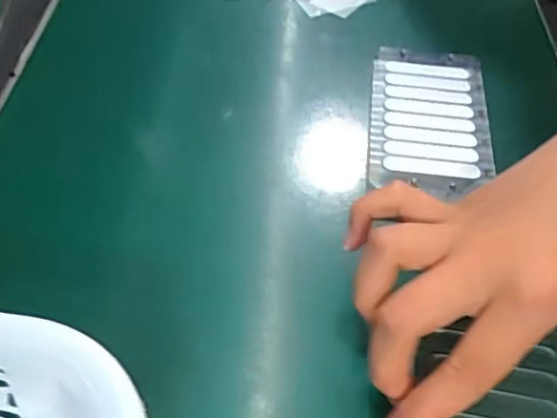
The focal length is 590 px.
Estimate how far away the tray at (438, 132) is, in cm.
34.3
